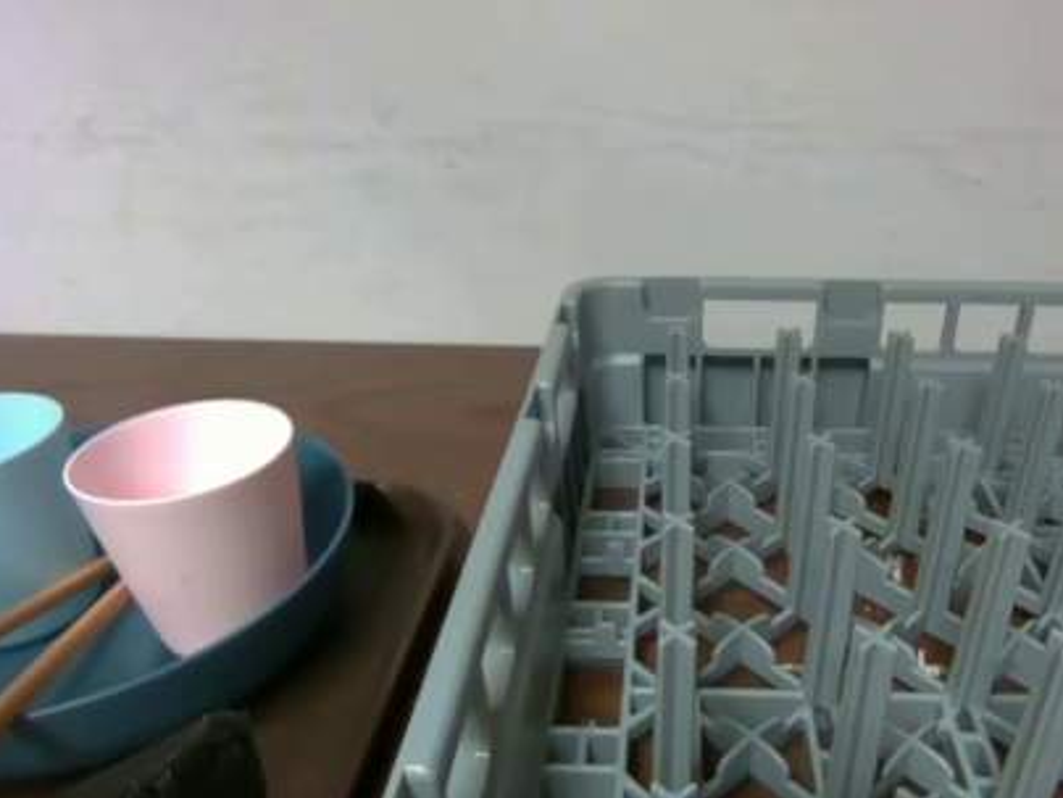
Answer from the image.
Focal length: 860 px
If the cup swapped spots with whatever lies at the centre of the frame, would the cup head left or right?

Right

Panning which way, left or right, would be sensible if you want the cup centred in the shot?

Left

